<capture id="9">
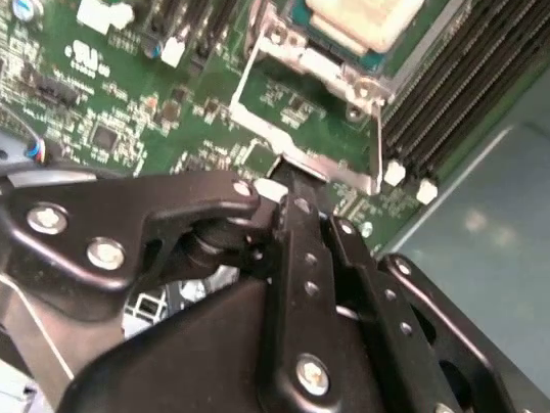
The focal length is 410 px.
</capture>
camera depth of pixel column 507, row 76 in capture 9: 18.4 cm
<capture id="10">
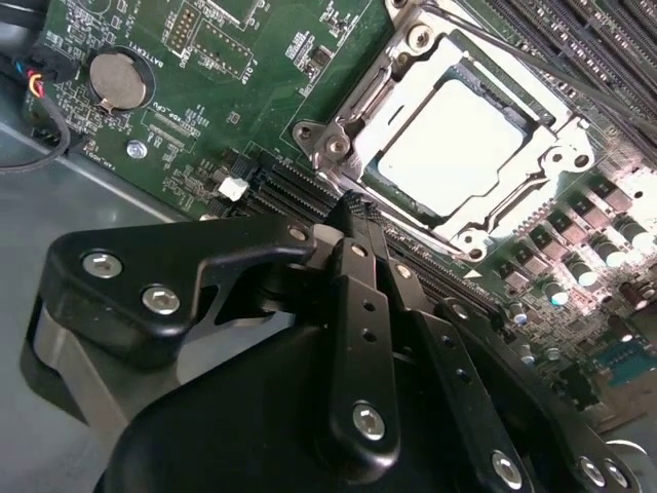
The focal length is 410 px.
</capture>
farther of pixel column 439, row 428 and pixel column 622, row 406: Pixel column 622, row 406
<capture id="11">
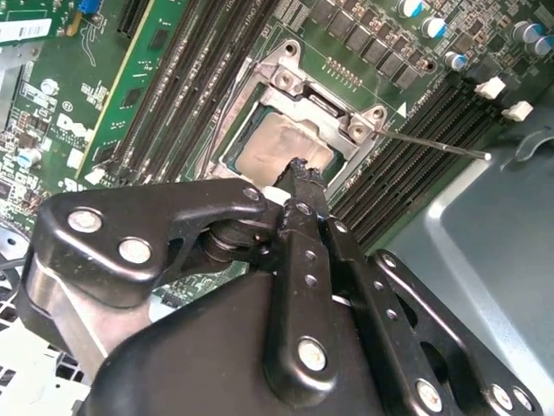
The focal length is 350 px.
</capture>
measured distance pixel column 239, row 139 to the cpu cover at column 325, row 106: 4.8 cm
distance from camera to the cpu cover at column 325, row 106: 17.5 cm
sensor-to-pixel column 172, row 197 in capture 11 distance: 9.1 cm
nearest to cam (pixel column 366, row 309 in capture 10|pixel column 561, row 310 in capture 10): Pixel column 366, row 309 in capture 10
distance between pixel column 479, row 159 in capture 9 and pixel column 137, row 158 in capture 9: 17.2 cm
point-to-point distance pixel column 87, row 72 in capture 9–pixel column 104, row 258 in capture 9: 14.8 cm
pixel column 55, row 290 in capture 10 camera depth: 6.6 cm
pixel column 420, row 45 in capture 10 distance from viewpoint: 13.3 cm
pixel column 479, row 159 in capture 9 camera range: 20.0 cm
